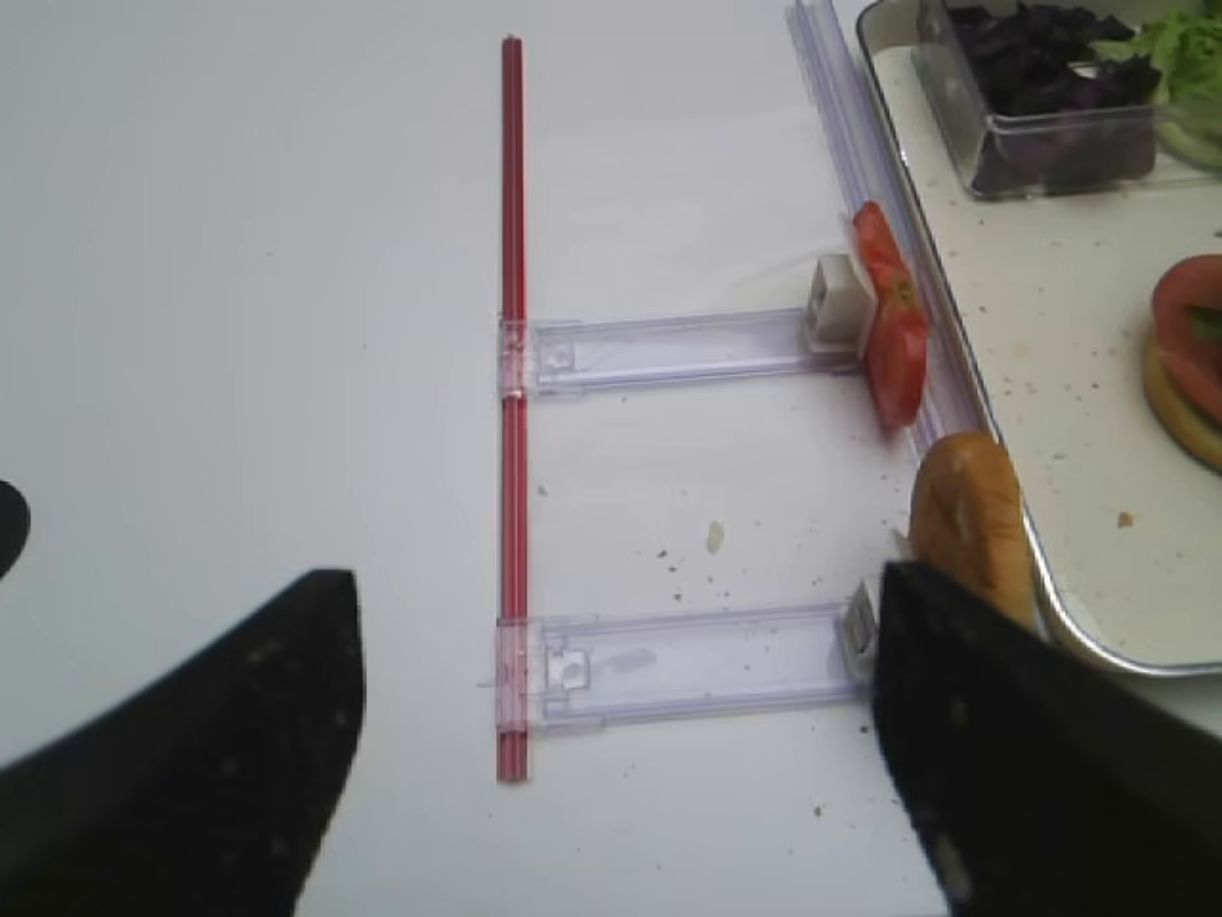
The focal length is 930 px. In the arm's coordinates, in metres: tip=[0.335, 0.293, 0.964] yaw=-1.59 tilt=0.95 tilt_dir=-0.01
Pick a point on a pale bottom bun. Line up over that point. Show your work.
Pale bottom bun: at (1190, 428)
Spot straight below the gripper: (618, 856)
Gap right in the picture ≈ 0.197 m
Gap up in the picture ≈ 0.127 m
Picture right, in the arm's axes = (cos(yaw), sin(yaw)) = (cos(-1.59), sin(-1.59)) = (-0.019, -1.000)
Picture up, in the arm's axes = (-sin(yaw), cos(yaw)) = (1.000, -0.019)
Move = gap right · picture right + gap up · picture up = 0.197 · (-0.019, -1.000) + 0.127 · (1.000, -0.019) = (0.123, -0.199) m
New position = tip + move = (0.335, 0.293) + (0.123, -0.199) = (0.458, 0.094) m
Length of the move = √(0.123² + (-0.199)²) = 0.234 m
Already lined up (within 0.02 m)? 0.234 ≥ 0.02, so no
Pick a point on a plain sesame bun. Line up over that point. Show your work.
Plain sesame bun: at (965, 526)
Spot straight below the gripper: (618, 856)
Gap right in the picture ≈ 0.094 m
Gap up in the picture ≈ 0.069 m
Picture right, in the arm's axes = (cos(yaw), sin(yaw)) = (cos(-1.59), sin(-1.59)) = (-0.019, -1.000)
Picture up, in the arm's axes = (-sin(yaw), cos(yaw)) = (1.000, -0.019)
Move = gap right · picture right + gap up · picture up = 0.094 · (-0.019, -1.000) + 0.069 · (1.000, -0.019) = (0.067, -0.095) m
New position = tip + move = (0.335, 0.293) + (0.067, -0.095) = (0.402, 0.198) m
Length of the move = √(0.067² + (-0.095)²) = 0.116 m
Already lined up (within 0.02 m)? 0.116 ≥ 0.02, so no
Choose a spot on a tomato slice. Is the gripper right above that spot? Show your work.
Tomato slice: at (1190, 287)
Spot straight below the gripper: (618, 856)
Gap right in the picture ≈ 0.201 m
Gap up in the picture ≈ 0.171 m
Picture right, in the arm's axes = (cos(yaw), sin(yaw)) = (cos(-1.59), sin(-1.59)) = (-0.019, -1.000)
Picture up, in the arm's axes = (-sin(yaw), cos(yaw)) = (1.000, -0.019)
Move = gap right · picture right + gap up · picture up = 0.201 · (-0.019, -1.000) + 0.171 · (1.000, -0.019) = (0.167, -0.204) m
New position = tip + move = (0.335, 0.293) + (0.167, -0.204) = (0.502, 0.089) m
Length of the move = √(0.167² + (-0.204)²) = 0.264 m
Lined up (within 0.02 m)? 0.264 ≥ 0.02, so no
